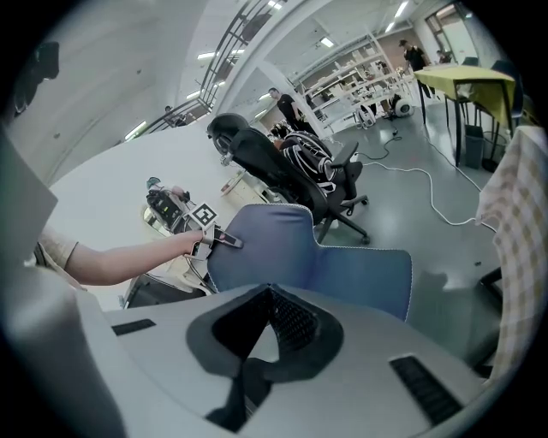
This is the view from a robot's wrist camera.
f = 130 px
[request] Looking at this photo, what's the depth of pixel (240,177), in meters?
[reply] 1.966 m
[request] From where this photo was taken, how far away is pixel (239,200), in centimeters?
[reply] 200.1 cm
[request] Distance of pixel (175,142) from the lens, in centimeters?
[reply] 167.6 cm
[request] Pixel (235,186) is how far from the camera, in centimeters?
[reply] 191.4 cm
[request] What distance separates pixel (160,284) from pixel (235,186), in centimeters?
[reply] 176.3 cm
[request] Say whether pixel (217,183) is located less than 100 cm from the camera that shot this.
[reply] nope
